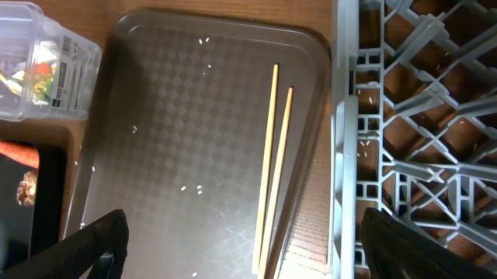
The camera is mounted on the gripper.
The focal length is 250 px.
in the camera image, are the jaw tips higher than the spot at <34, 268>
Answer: Yes.
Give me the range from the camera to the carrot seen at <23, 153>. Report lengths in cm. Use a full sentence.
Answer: Seen from the camera, the carrot seen at <23, 153> lies at a depth of 36.5 cm.
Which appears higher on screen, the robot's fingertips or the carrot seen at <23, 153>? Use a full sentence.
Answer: The carrot seen at <23, 153> is higher in the camera image.
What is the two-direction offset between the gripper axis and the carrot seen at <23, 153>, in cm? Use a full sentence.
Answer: Aligning the claw with the carrot seen at <23, 153> in the gripper frame takes 32.7 cm left and 10.1 cm down.
